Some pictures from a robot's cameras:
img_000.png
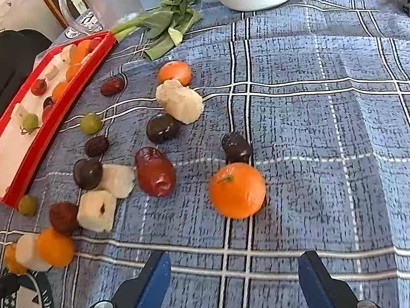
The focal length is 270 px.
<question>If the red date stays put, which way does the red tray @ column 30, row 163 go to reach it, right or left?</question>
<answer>right</answer>
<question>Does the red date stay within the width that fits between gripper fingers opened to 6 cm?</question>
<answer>Yes</answer>
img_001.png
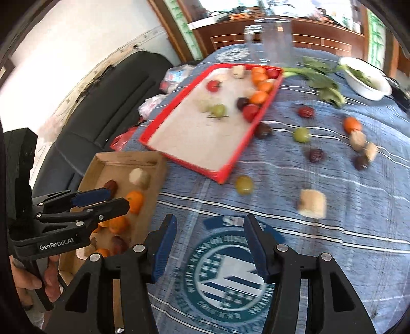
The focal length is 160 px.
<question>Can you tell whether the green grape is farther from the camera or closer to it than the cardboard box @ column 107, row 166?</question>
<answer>closer</answer>
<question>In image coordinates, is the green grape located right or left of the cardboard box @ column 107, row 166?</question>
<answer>right</answer>
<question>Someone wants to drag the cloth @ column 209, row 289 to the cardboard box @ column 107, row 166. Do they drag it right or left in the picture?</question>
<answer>left</answer>
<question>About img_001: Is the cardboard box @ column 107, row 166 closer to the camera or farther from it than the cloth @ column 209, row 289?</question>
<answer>farther</answer>
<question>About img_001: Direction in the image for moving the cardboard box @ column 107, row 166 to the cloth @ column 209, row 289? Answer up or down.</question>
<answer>down</answer>
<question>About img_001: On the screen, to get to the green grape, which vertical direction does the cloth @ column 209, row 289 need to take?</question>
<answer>up</answer>
